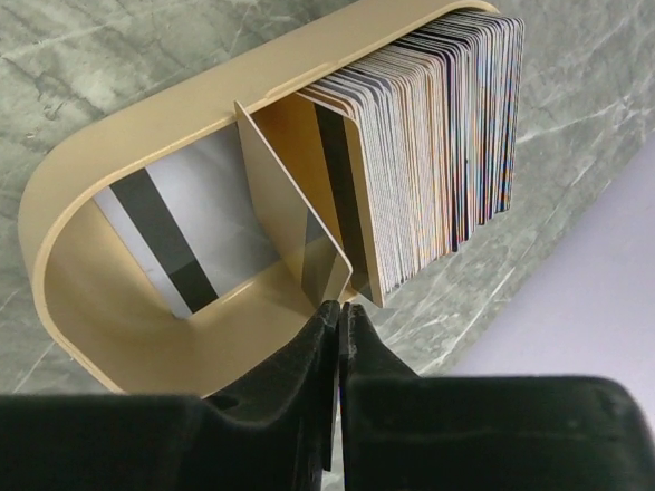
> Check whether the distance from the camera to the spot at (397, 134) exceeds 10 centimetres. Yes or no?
Yes.
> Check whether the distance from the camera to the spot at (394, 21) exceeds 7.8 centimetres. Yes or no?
Yes.
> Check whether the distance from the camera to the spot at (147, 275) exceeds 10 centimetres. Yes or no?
Yes.
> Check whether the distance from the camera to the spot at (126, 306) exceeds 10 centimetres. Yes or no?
Yes.
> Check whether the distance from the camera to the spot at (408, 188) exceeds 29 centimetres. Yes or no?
No.
